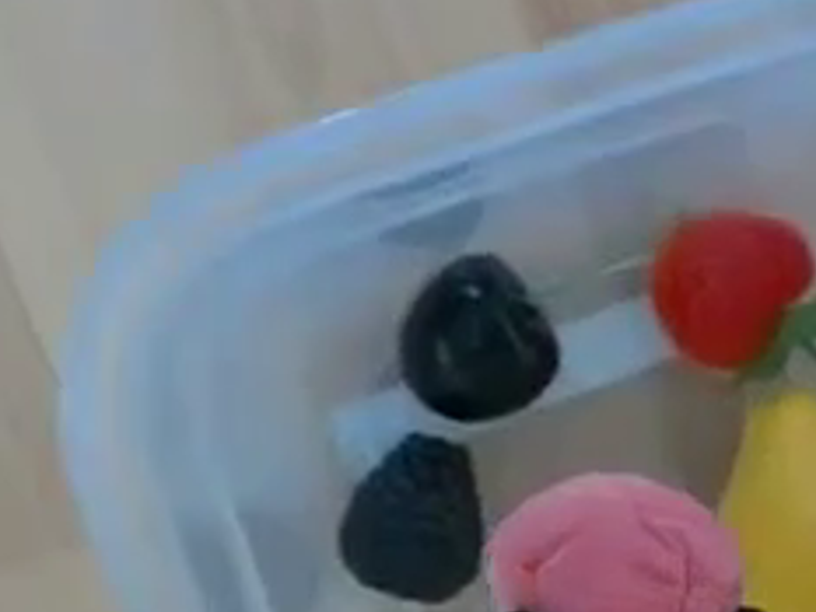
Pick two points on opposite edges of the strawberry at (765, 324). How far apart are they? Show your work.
Real size ≈ 2.5 cm
Edge pixels: (746, 375), (801, 235)
Size in the image = √((801 − 746)² + (375 − 235)²) = 150 px
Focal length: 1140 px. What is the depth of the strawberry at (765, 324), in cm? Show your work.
Depth = focal length × real size ÷ size in the image = 1140 × 2.5 ÷ 150 = 19.0 cm
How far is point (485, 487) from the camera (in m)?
0.20
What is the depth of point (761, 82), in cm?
19.2
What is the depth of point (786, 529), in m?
0.17
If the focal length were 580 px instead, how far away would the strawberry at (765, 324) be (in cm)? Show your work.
Depth = focal length × real size ÷ size in the image = 580 × 2.5 ÷ 150 = 9.7 cm
